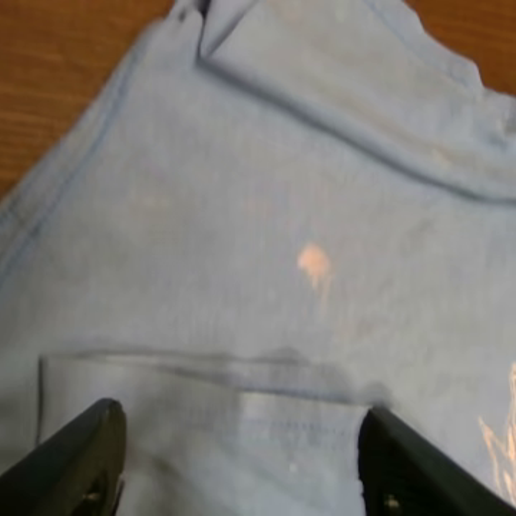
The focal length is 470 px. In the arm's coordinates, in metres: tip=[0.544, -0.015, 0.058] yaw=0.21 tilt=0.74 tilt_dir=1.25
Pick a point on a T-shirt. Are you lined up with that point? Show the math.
T-shirt: at (318, 234)
Where the gripper would land if it went straight down: (162, 392)
Offset right in the image ~ 0.060 m
Offset up in the image ~ 0.058 m
Image right, in the arm's axes = (cos(yaw), sin(yaw)) = (cos(0.21), sin(0.21)) = (0.978, 0.208)
Image up, in the arm's axes = (-sin(yaw), cos(yaw)) = (-0.208, 0.978)
Move = offset right * image right + offset up * image up = 0.060 * (0.978, 0.208) + 0.058 * (-0.208, 0.978) = (0.047, 0.069) m
Target = tip + move = (0.544, -0.015) + (0.047, 0.069) = (0.591, 0.054) m
Length of the move = sqrt(0.047**2 + 0.069**2) = 0.083 m
Lined up (within 0.02 m)? 0.083 >= 0.02, so no
